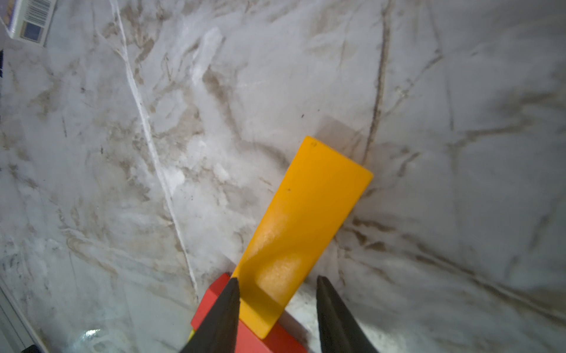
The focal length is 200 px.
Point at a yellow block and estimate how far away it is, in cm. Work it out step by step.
Pixel: (325, 181)
Endpoints: (260, 222), (318, 257)
Size in the image = sqrt((318 - 260)**2 + (257 - 222)**2) = 68 px
True size ~ 2.8 cm
Distance = focal length * true size / size in the image = 200 * 2.8 / 68 = 8.2 cm
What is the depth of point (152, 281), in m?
0.146
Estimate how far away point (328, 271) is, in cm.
9.6
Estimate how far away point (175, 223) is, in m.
0.131
